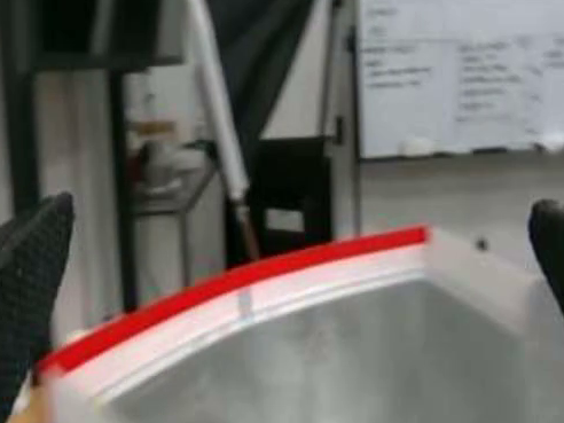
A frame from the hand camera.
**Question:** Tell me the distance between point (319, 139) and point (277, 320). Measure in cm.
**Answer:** 224.9

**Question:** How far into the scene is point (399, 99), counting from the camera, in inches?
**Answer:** 93.0

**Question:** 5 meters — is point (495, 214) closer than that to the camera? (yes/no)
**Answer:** Yes

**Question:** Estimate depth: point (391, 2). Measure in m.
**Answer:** 2.295

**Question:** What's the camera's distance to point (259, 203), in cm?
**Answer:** 264.8

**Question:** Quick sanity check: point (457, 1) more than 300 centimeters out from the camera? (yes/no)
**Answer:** No

